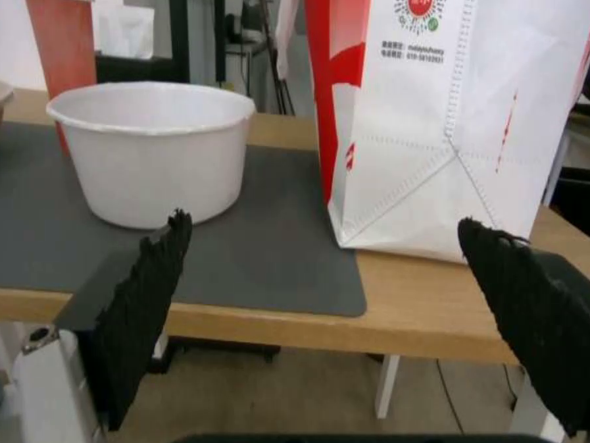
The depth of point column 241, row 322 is 28.5 centimetres.
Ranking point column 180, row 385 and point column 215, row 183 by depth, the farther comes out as point column 180, row 385.
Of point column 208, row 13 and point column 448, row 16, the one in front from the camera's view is point column 448, row 16.
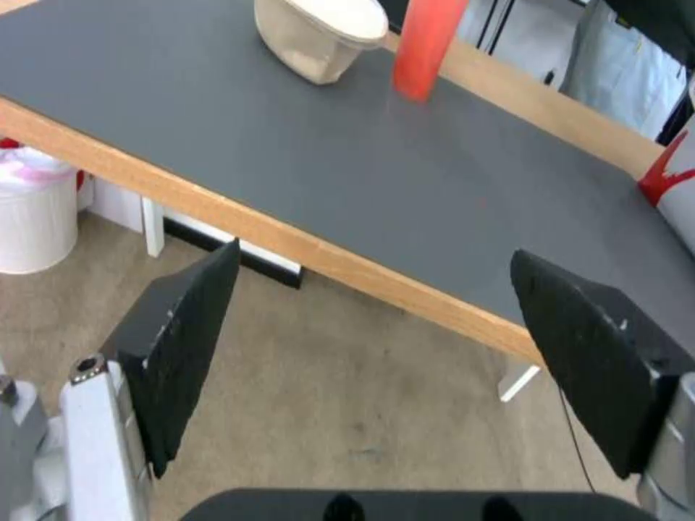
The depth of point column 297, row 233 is 25.6 centimetres.
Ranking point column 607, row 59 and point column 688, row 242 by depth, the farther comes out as point column 607, row 59.
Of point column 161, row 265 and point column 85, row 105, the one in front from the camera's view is point column 85, row 105.
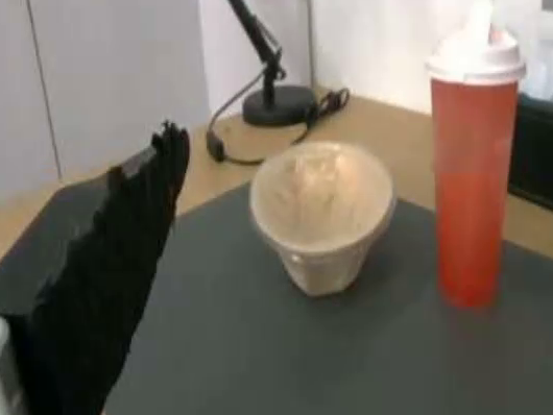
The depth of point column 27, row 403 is 7.8 centimetres.
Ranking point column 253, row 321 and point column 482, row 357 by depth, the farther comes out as point column 253, row 321.
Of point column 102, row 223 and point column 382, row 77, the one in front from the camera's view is point column 102, row 223.
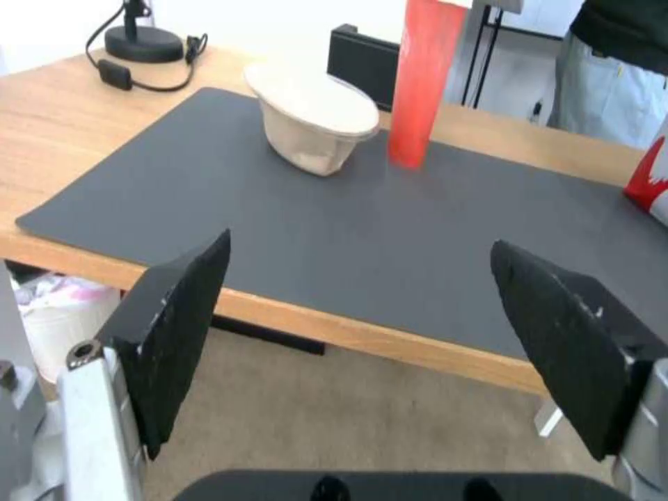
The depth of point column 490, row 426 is 114.9 centimetres.
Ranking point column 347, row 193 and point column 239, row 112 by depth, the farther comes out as point column 239, row 112.
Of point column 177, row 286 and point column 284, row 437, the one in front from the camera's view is point column 177, row 286.
